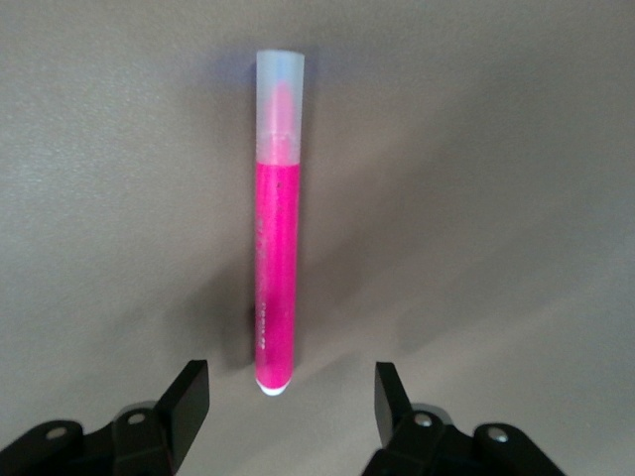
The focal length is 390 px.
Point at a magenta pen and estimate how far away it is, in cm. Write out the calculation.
Position in the image: (275, 268)
Endpoints: (255, 222), (297, 222)
Apparent span = 297 - 255 = 42 px
Real span: about 1.5 cm
Distance = focal length * real span / apparent span = 390 * 1.5 / 42 = 13.9 cm
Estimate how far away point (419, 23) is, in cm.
12.9
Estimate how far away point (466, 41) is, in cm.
13.2
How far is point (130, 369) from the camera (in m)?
0.161
